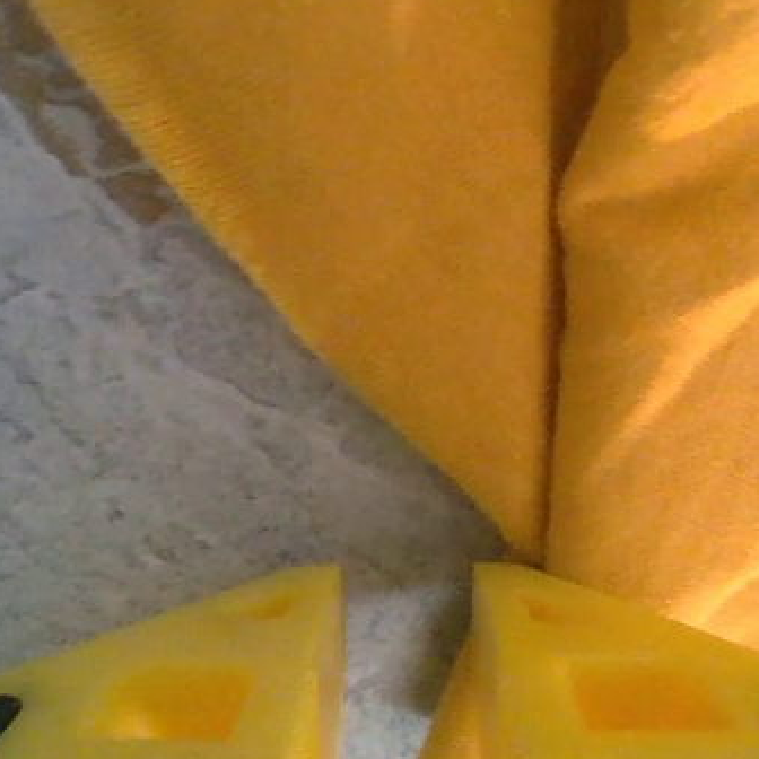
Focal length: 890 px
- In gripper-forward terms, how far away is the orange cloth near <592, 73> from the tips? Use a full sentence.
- The along-axis distance from the fingertips to the orange cloth near <592, 73> works out to 1.2 cm.
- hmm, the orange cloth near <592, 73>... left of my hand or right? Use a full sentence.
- To bring the tool in line with the orange cloth near <592, 73>, nudge it right.
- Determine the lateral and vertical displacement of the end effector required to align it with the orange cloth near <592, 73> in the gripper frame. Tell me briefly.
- Shift 1.6 cm right and 5.4 cm up.
